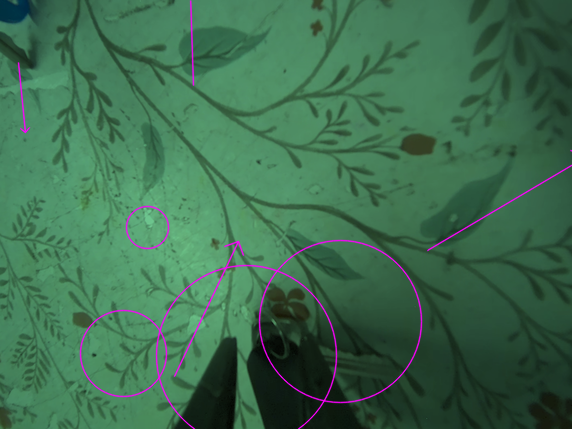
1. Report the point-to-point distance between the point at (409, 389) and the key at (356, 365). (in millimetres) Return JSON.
{"estimate_mm": 19}
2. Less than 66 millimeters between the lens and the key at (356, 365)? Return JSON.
{"estimate": false}
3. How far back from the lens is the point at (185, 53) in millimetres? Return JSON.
{"estimate_mm": 93}
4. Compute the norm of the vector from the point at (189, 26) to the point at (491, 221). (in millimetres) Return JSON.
{"estimate_mm": 116}
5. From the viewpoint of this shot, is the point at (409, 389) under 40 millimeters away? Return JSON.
{"estimate": false}
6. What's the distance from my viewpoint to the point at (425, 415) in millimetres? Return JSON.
{"estimate_mm": 105}
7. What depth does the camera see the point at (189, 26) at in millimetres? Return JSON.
{"estimate_mm": 91}
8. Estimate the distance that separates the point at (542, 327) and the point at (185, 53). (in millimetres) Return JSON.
{"estimate_mm": 144}
